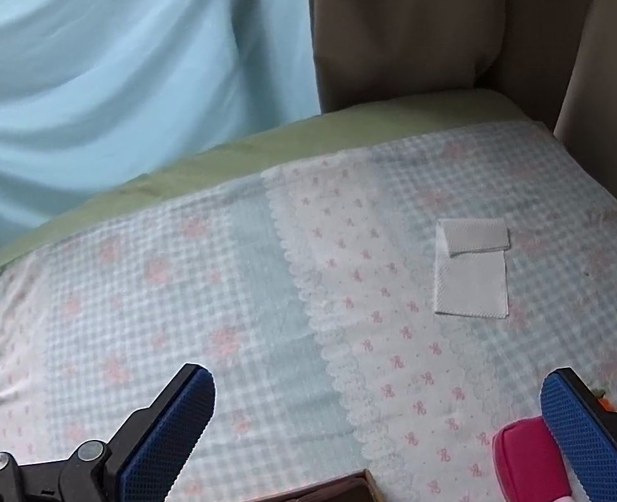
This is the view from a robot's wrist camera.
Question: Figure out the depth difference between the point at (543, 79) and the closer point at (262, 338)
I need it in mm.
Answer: 215 millimetres

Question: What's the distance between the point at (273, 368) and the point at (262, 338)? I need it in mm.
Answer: 41 millimetres

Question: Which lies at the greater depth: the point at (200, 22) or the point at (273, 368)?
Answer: The point at (200, 22)

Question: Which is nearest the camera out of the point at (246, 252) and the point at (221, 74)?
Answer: The point at (246, 252)

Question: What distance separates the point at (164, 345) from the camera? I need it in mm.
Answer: 488 millimetres

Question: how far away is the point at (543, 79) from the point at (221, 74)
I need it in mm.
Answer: 728 millimetres

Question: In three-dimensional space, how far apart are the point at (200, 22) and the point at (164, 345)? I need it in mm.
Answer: 639 millimetres

